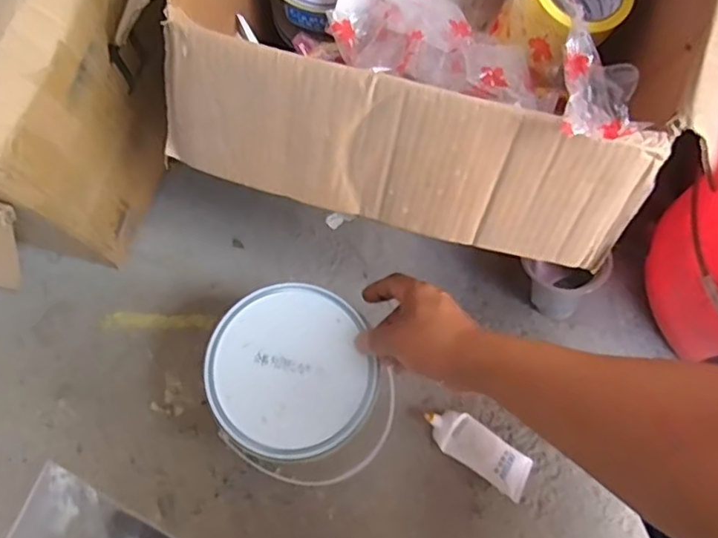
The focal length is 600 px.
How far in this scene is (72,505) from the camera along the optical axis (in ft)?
0.81

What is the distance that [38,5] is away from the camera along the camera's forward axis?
1.528 feet

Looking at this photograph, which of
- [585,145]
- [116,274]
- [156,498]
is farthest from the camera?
[116,274]

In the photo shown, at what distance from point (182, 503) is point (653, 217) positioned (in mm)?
643

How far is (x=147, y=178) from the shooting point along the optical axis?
0.71 meters

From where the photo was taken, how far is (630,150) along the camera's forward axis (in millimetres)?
421

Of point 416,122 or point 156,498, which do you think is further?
point 156,498

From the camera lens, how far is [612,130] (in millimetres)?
398

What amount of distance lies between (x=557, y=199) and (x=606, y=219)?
4.4cm

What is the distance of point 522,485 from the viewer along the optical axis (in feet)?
2.18

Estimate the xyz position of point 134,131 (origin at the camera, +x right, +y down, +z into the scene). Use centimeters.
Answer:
(-24.5, -15.0, 64.0)

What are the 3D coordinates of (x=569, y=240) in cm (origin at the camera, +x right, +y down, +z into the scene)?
(16.9, -2.3, 48.4)

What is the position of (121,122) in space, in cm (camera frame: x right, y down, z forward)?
(-24.7, -15.3, 61.1)

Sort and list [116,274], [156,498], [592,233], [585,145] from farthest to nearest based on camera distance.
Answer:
[116,274]
[156,498]
[592,233]
[585,145]

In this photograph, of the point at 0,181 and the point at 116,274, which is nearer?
the point at 0,181

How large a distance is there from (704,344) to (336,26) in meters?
0.52

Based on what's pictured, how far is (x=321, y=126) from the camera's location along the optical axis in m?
0.45

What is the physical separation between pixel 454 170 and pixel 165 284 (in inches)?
16.62

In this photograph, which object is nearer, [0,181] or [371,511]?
[0,181]

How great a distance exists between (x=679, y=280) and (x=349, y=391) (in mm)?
393

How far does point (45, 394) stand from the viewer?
0.69m

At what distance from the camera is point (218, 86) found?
0.45 meters

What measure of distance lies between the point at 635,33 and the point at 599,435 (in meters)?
0.40
